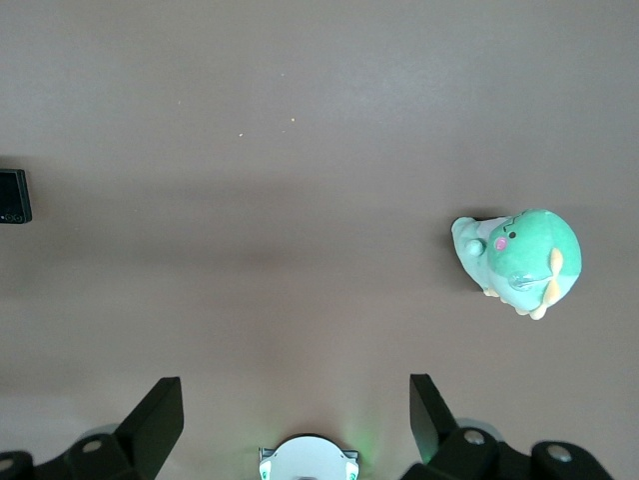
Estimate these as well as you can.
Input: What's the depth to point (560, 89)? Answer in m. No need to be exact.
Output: 0.55 m
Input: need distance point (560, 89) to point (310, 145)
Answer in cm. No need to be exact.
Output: 37 cm
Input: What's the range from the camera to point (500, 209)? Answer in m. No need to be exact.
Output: 0.60 m
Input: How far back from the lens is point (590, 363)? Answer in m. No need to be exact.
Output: 0.67 m
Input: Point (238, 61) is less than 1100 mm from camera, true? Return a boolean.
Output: true
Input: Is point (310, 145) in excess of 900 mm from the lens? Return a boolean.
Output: false
